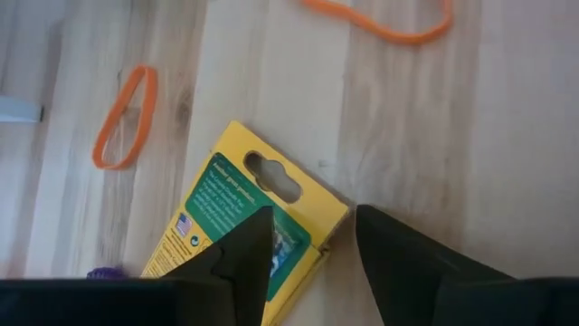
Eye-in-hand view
The spot at pixel (431, 221) and the crayon box @ (215, 201) are 8.4cm apart.
The spot at pixel (450, 31) and the spot at pixel (91, 252) are 23.1cm apart.
The spot at pixel (175, 157) and the spot at pixel (14, 149) are 22.7cm apart.
The spot at pixel (542, 31) and the spot at pixel (52, 176) are 30.1cm apart.
